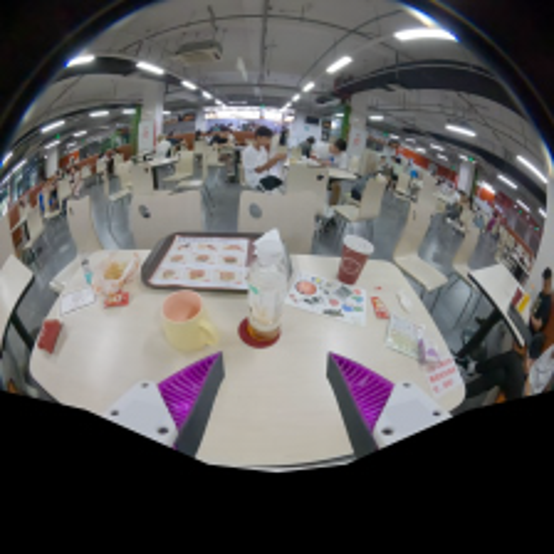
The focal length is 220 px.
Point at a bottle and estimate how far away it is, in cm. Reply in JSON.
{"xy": [268, 280], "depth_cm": 34.2}
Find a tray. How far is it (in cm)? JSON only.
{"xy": [159, 255], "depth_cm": 60.7}
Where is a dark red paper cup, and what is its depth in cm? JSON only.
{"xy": [357, 251], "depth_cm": 54.4}
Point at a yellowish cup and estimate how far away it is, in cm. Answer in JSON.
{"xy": [186, 327], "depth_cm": 34.6}
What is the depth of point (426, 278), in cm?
129.4
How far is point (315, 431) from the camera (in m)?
0.29
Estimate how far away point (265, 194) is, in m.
0.86
